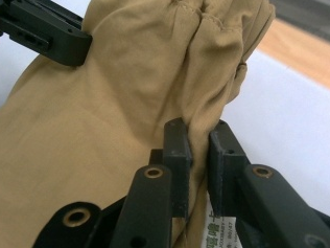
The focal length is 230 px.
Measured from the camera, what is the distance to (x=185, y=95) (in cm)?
9.4

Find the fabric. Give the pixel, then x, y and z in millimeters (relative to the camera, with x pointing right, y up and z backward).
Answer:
(124, 103), at (-21, 11, -122)

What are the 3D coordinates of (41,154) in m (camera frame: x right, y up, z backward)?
(-0.072, -0.018, -0.135)

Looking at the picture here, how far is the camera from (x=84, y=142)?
0.132 m

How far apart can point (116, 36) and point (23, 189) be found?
0.101m

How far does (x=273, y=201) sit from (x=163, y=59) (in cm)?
6.8

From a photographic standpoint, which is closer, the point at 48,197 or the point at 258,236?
the point at 258,236

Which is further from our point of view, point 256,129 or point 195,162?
point 256,129

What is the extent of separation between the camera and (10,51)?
0.290m

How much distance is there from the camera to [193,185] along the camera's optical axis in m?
0.089

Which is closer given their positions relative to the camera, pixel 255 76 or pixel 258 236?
pixel 258 236

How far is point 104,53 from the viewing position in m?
0.121

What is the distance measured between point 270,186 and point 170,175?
2.8 cm

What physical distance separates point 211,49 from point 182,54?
0.013m

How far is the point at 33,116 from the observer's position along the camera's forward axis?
14.7cm

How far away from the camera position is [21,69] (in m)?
0.270

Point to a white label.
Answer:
(213, 233)

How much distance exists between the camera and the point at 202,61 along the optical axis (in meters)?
0.088

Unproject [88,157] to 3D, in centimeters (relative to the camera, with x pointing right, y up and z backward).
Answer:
(-4.3, -1.9, -12.9)
